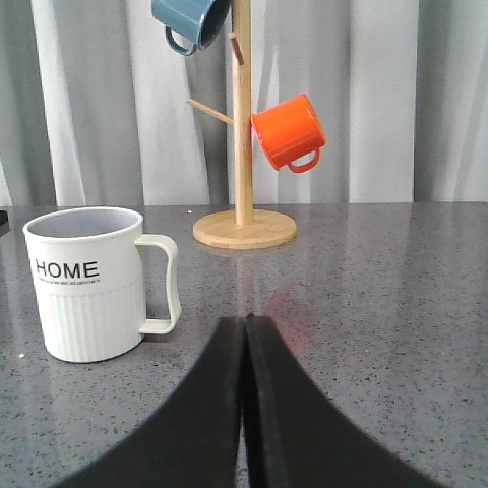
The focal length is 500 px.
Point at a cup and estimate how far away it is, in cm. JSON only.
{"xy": [84, 258], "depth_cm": 33.3}
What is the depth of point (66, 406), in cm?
31.9
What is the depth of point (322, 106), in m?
0.727
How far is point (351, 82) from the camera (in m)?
0.707
